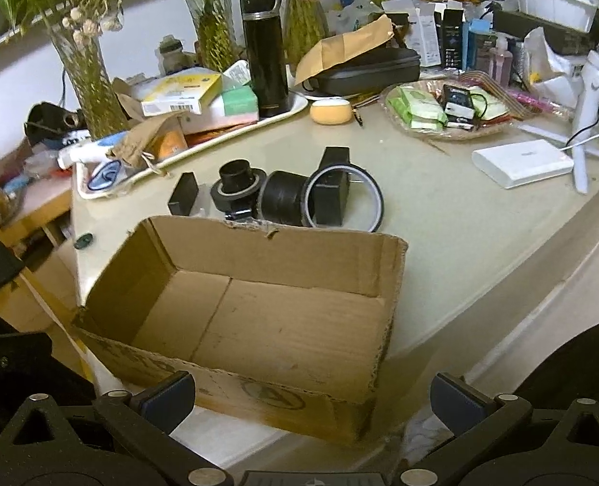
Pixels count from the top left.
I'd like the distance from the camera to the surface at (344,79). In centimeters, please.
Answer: Roughly 60.2 cm.
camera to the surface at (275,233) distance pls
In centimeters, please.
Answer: Looks like 29.2 cm.
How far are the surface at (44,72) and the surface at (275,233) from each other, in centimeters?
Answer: About 111.5 cm.
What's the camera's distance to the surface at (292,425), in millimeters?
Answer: Its depth is about 220 mm.
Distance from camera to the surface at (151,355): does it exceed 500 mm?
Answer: No
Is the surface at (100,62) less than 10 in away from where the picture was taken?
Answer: No
